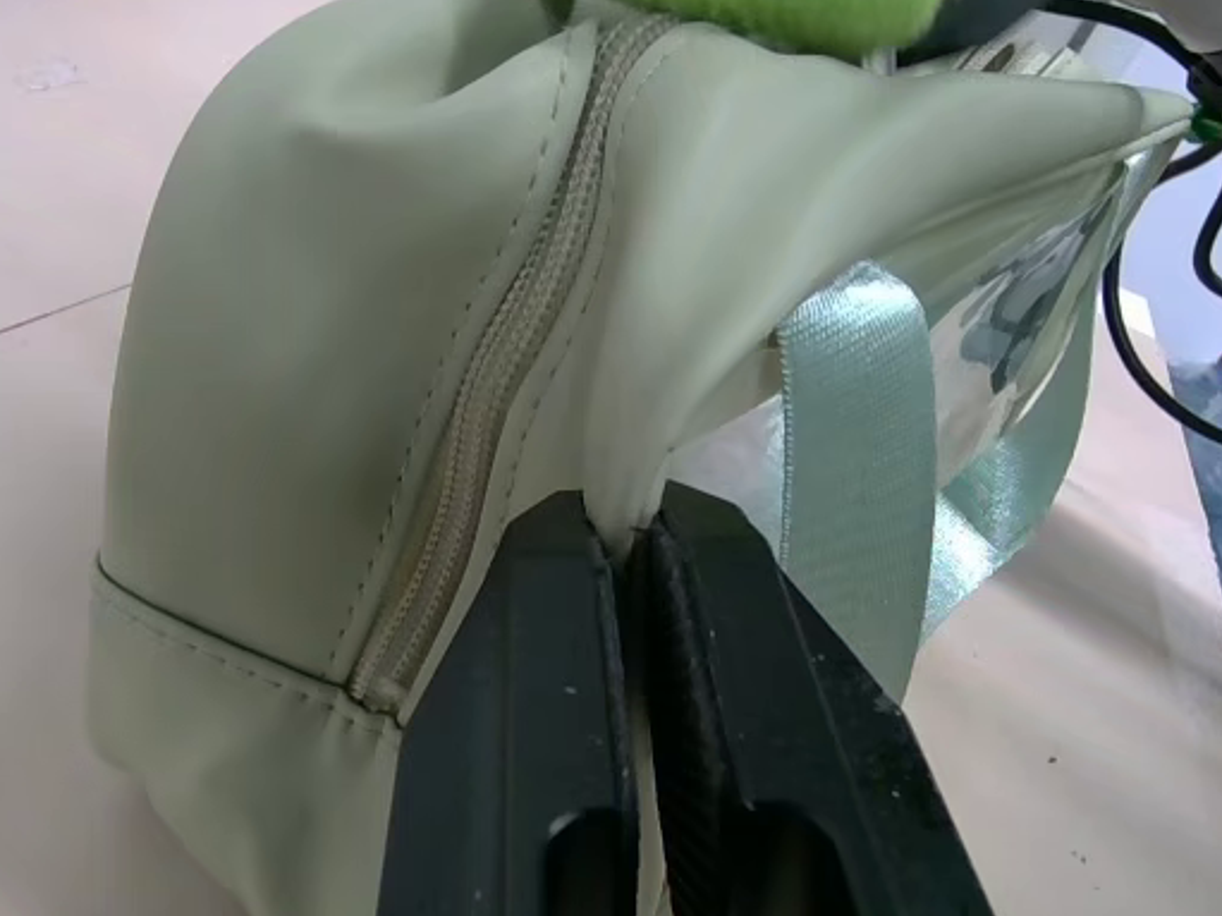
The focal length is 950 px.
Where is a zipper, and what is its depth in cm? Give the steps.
Location: (419, 596)
Edges: (374, 709), (640, 17)
Size in the image = √((640 - 374)² + (709 - 17)²) = 741 px
True size ≈ 9.2 cm
Distance from the camera = focal length · true size / size in the image = 950 · 9.2 / 741 = 11.8 cm
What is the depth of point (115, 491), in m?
0.13
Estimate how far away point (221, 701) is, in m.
0.13
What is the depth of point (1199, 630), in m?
0.34
